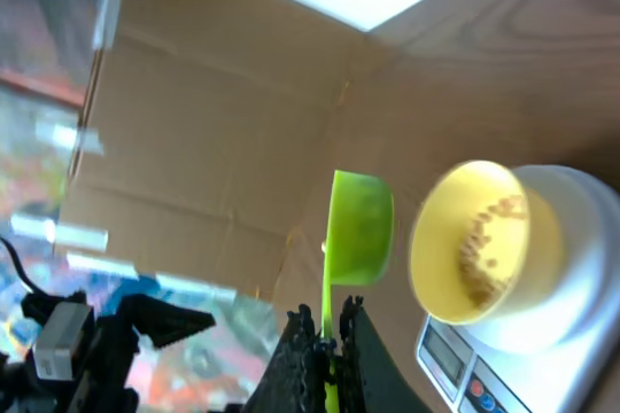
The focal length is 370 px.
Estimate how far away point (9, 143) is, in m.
0.903
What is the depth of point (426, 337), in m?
0.375
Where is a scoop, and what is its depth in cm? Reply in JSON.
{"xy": [361, 204], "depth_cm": 11.9}
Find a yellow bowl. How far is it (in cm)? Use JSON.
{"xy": [519, 256], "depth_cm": 21.4}
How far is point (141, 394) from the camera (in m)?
1.146
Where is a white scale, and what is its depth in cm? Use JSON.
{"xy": [517, 363], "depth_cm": 26.5}
